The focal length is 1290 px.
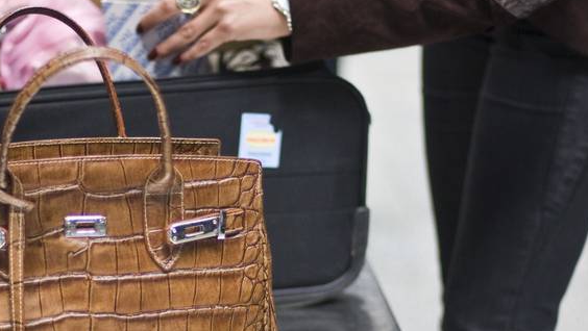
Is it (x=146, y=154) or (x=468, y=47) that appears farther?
(x=468, y=47)

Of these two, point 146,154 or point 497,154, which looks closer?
point 146,154

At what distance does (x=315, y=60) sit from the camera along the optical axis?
1481 millimetres

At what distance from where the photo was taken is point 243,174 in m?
1.15

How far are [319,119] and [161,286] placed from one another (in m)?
0.42

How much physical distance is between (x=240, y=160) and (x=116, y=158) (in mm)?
115

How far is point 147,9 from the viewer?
1.48m

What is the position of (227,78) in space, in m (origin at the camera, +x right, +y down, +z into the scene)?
(-0.08, -0.10, 1.47)

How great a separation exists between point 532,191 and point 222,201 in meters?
0.47

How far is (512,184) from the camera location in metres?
1.49

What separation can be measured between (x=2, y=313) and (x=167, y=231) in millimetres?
157

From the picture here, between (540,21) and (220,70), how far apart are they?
1.30ft

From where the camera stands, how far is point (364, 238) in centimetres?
156

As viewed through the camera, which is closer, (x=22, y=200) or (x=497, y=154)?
(x=22, y=200)

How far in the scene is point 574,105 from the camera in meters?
1.45

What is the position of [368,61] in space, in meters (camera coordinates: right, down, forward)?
(0.25, -0.35, 4.41)

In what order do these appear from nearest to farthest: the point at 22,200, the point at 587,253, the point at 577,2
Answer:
1. the point at 22,200
2. the point at 577,2
3. the point at 587,253

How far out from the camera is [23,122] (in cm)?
140

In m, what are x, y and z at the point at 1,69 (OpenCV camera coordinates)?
(-0.38, -0.12, 1.66)

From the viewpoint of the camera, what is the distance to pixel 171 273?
1.13 meters

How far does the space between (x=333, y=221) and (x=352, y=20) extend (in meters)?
0.29

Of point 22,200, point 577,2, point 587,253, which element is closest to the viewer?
point 22,200

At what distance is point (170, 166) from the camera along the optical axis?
1.10 metres
